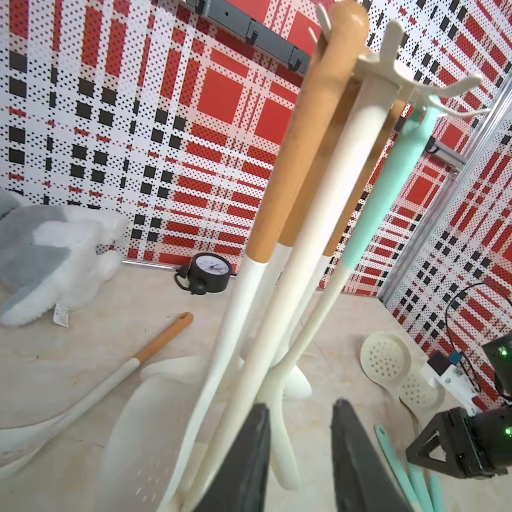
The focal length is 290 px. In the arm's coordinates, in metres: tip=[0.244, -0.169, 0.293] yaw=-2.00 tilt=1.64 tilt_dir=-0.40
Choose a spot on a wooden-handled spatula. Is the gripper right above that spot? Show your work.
Wooden-handled spatula: at (160, 341)
Spot straight below the gripper: below the picture
Offset right in the picture ≈ -0.112 m
Offset up in the picture ≈ 0.286 m
Picture right, in the arm's axes = (cos(yaw), sin(yaw)) = (cos(-2.00), sin(-2.00)) = (-0.416, -0.909)
Picture up, in the arm's axes = (-sin(yaw), cos(yaw)) = (0.909, -0.416)
Move = offset right × picture right + offset up × picture up = -0.112 × (-0.416, -0.909) + 0.286 × (0.909, -0.416) = (0.307, -0.017) m
Goal = tip + move = (0.244, -0.169) + (0.307, -0.017) = (0.551, -0.186) m
Distance to move = √(0.307² + (-0.017)²) = 0.307 m
Lined up (within 0.02 m)? 0.307 ≥ 0.02, so no
